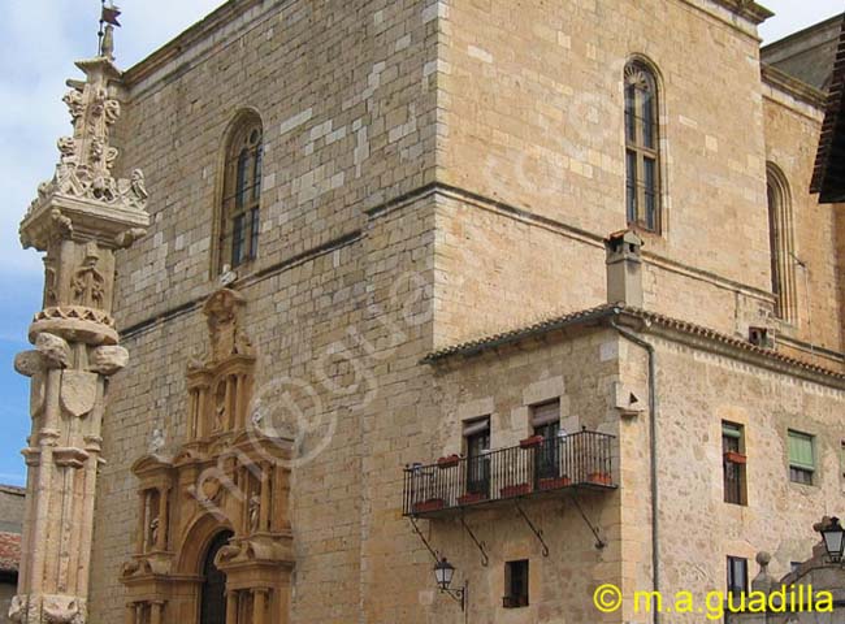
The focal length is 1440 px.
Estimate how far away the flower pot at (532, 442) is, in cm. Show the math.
Edges: (518, 444), (544, 439)
Real size ≈ 33.3 cm
Size in the image = √((544 - 518)² + (444 - 439)²) = 26 px
Depth = focal length · real size / size in the image = 1440 · 33.3 / 26 = 1844.3 cm
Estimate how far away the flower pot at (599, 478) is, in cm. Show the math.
Edges: (587, 476), (612, 479)
Real size ≈ 30.3 cm
Size in the image = √((612 - 587)² + (479 - 476)²) = 25 px
Depth = focal length · real size / size in the image = 1440 · 30.3 / 25 = 1745.3 cm
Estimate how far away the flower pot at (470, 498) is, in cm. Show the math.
Edges: (458, 499), (486, 496)
Real size ≈ 37.2 cm
Size in the image = √((486 - 458)² + (499 - 496)²) = 28 px
Depth = focal length · real size / size in the image = 1440 · 37.2 / 28 = 1913.1 cm
